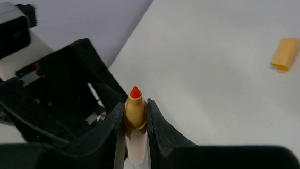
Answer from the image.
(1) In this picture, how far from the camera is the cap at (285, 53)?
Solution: 28 cm.
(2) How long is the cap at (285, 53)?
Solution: 5 cm.
